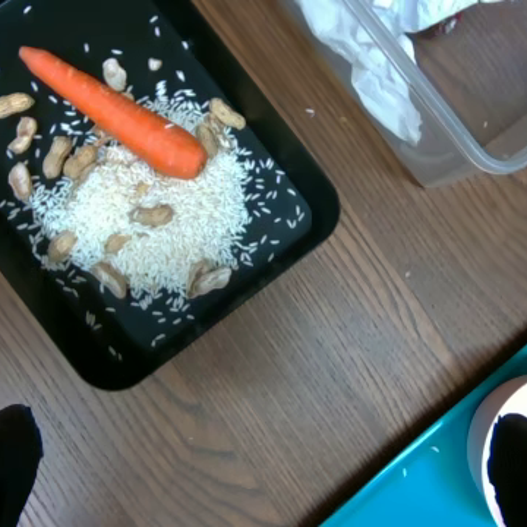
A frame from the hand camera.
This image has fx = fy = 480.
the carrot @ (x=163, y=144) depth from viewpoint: 28.7cm
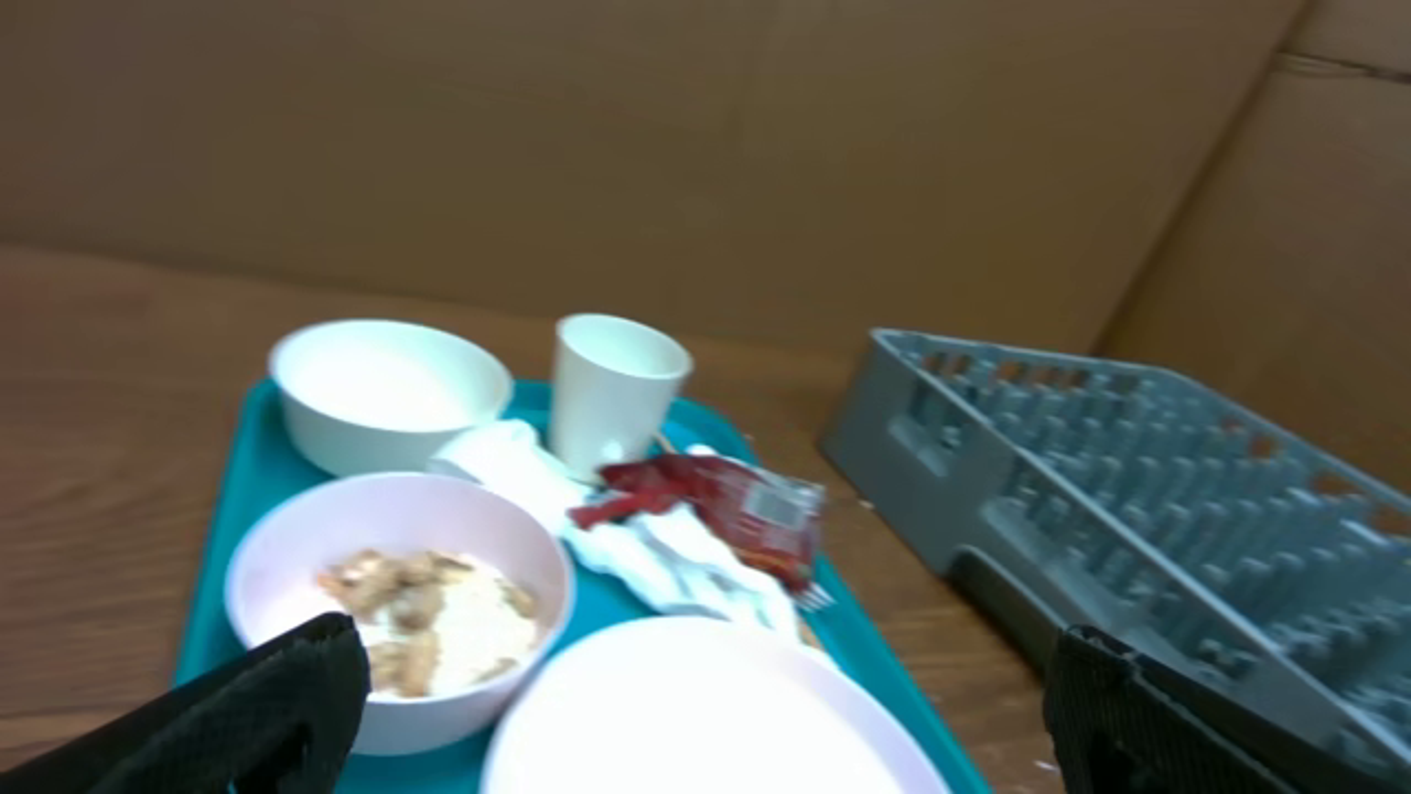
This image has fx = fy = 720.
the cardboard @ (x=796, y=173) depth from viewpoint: 67.1cm
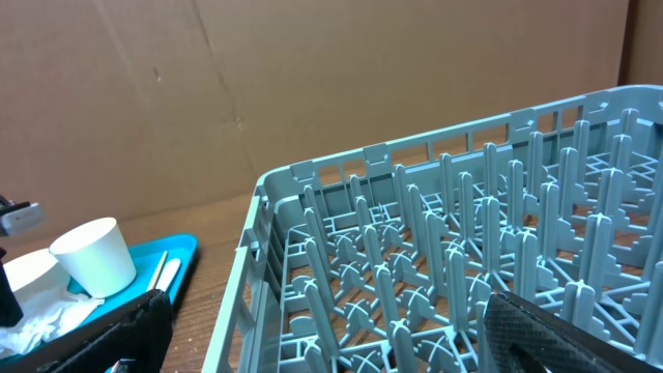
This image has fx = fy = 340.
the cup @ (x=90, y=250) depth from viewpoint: 39.4cm
